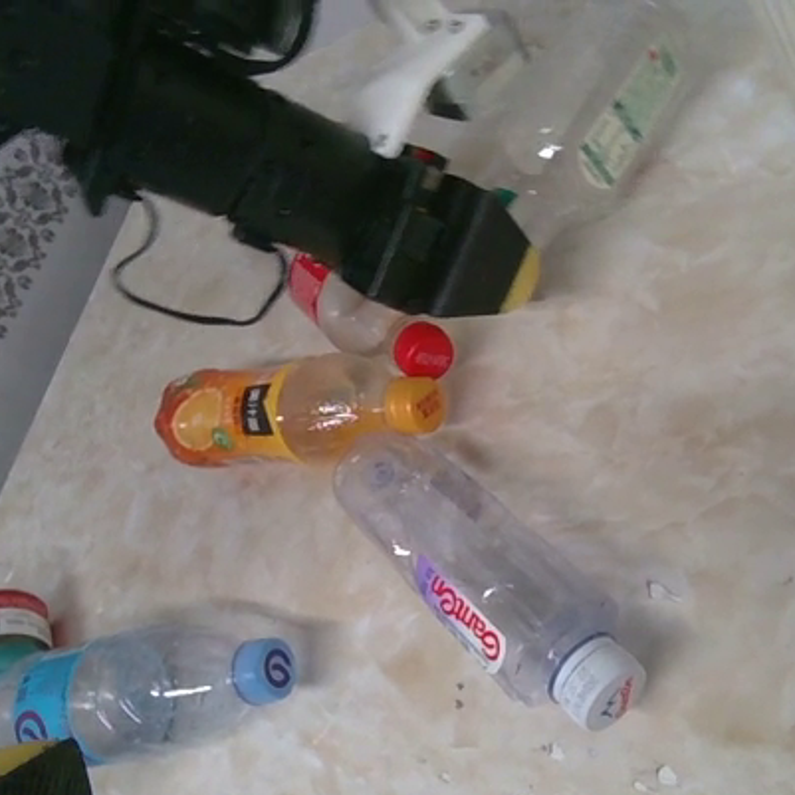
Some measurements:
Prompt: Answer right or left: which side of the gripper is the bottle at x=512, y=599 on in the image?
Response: right

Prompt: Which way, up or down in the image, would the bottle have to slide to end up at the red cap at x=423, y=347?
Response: up

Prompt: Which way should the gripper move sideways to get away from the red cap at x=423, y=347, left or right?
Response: right

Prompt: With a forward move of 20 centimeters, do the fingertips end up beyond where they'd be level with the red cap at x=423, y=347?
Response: no

